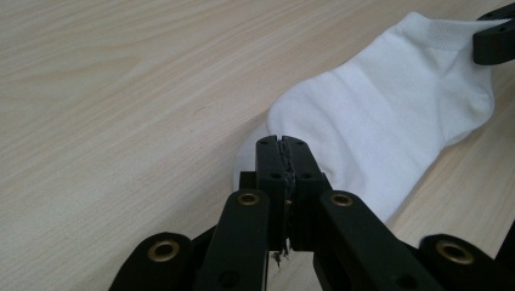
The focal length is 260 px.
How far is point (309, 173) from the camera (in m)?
0.077
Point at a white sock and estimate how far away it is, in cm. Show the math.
Position in the image: (396, 106)
Edges: (334, 70), (429, 164)
Apparent size = √((429 − 334)² + (164 − 70)²) = 134 px
Actual size ≈ 8.0 cm
Depth = focal length × actual size / apparent size = 260 × 8.0 / 134 = 15.5 cm
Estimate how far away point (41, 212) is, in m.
0.124
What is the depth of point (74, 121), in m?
0.148
